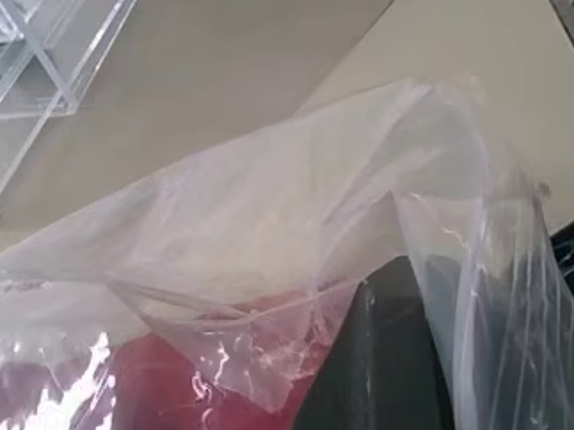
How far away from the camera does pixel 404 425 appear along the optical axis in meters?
0.06

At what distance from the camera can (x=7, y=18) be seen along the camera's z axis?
0.27 meters

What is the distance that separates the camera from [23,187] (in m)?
0.28

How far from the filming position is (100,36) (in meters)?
0.33

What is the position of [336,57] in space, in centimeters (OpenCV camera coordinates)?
(2.1, -6.4, 28.6)

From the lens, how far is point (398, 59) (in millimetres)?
274

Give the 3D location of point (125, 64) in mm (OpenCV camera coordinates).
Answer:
(-71, -67, 325)

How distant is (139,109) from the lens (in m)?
0.30

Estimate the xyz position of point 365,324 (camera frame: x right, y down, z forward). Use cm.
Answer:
(0.8, 1.2, 7.4)

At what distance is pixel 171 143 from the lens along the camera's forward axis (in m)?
0.28

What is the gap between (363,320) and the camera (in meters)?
0.07

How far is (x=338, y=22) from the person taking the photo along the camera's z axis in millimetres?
304

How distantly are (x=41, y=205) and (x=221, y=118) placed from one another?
0.07m
